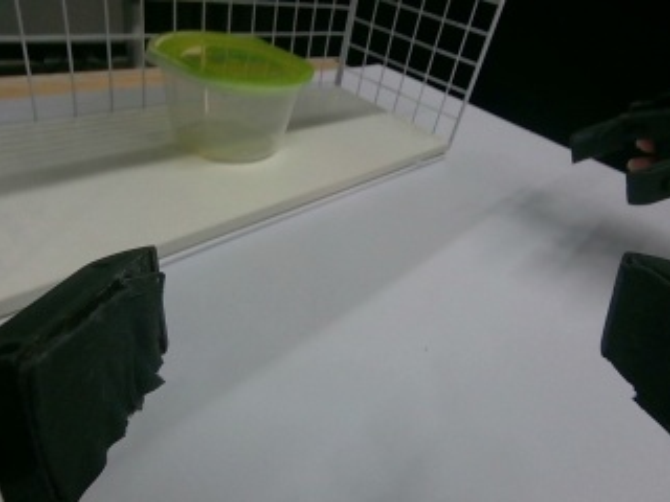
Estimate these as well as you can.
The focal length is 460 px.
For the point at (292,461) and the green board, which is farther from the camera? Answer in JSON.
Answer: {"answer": null}
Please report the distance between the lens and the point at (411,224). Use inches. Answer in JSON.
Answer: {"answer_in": 13.1}
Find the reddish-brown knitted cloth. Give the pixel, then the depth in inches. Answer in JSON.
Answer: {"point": null, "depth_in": null}
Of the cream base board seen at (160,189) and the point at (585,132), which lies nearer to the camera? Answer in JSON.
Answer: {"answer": "cream base board seen at (160,189)"}
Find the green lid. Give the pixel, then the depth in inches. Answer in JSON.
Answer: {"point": [231, 59], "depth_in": 13.3}
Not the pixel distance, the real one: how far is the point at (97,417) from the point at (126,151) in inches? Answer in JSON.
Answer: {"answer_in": 10.6}
